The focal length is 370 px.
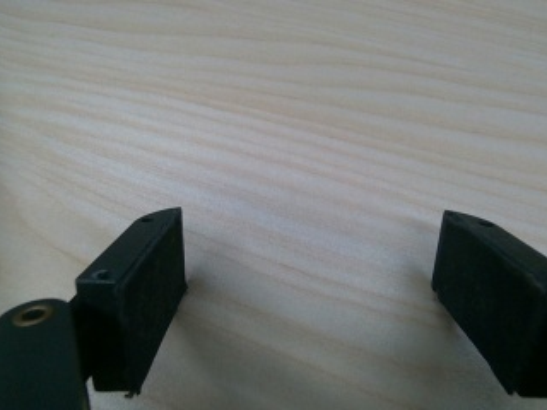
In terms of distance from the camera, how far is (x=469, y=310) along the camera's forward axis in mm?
77

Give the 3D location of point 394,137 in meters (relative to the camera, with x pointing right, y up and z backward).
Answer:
(0.043, 0.024, -0.132)

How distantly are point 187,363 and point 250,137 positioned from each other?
76mm

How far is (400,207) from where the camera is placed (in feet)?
0.39

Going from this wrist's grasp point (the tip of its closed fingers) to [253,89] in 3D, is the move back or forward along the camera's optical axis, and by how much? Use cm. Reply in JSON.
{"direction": "forward", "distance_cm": 3.1}

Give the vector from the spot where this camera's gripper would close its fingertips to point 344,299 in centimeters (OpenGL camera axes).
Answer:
(1.1, -2.0, 1.0)

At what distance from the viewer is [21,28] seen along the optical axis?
0.536 ft

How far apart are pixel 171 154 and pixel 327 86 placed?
65 mm

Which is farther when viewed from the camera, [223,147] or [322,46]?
[322,46]

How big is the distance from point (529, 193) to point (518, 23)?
9.5 centimetres

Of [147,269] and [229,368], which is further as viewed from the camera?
[229,368]

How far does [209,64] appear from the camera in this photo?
15.1 cm

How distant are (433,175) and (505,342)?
6.7 centimetres

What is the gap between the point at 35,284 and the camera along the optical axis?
0.342 ft

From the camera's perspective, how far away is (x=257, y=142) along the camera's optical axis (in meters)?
0.13

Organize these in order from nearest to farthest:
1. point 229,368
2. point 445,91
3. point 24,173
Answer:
1. point 229,368
2. point 24,173
3. point 445,91

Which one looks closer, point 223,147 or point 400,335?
point 400,335

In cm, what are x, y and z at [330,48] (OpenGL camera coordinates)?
(2.4, 6.6, -15.6)

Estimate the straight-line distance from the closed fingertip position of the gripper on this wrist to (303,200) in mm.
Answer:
10

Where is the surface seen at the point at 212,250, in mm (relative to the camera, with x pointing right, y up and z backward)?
(-18, -13, -110)

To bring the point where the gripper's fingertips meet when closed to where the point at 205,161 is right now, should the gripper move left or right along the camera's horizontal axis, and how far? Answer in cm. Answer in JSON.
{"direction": "left", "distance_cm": 3.2}

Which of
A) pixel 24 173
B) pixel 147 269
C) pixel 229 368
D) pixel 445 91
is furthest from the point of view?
pixel 445 91

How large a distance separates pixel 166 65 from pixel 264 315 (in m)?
0.11

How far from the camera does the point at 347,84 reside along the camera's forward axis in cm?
14.5

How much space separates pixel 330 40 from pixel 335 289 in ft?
0.36

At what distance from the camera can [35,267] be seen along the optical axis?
4.21 inches

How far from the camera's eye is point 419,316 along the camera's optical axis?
100 mm
